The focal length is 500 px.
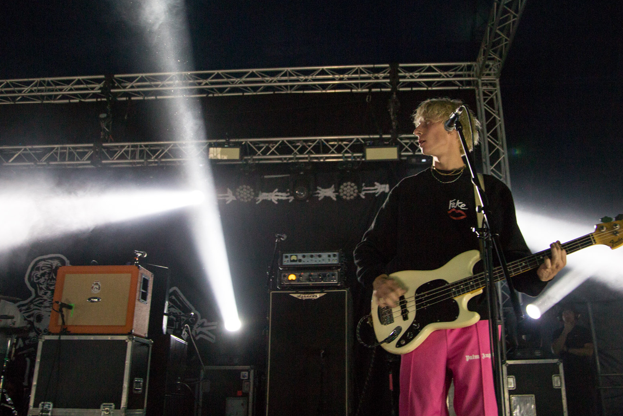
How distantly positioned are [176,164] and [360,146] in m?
2.49

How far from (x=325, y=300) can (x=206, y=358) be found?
2.82 meters

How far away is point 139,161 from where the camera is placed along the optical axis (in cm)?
676

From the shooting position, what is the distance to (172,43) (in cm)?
598

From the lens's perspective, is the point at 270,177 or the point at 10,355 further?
the point at 270,177

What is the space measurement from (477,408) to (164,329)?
144 inches

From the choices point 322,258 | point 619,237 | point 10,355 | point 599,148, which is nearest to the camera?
point 619,237

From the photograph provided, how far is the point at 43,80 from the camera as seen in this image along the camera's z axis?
22.1 feet

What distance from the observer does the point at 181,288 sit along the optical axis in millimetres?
6527

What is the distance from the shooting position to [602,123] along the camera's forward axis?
6.44 metres

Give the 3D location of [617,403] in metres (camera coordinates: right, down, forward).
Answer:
(4.13, 2.64, 6.90)

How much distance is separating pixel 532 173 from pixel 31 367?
270 inches

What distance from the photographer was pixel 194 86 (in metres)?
6.49

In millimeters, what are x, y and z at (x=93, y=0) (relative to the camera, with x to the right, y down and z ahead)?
(-2260, -2145, 5195)

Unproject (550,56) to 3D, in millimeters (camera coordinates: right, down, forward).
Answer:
(2926, -1851, 6306)

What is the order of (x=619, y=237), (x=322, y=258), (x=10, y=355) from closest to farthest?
(x=619, y=237), (x=322, y=258), (x=10, y=355)

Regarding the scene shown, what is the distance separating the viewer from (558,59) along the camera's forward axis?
6333 millimetres

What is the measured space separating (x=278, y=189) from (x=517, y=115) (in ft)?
10.9

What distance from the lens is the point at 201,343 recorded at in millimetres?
6259

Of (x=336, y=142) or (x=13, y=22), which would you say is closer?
(x=13, y=22)

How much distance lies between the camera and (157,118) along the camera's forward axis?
6.87 m

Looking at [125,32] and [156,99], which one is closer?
[125,32]

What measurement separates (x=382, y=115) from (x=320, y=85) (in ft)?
3.00
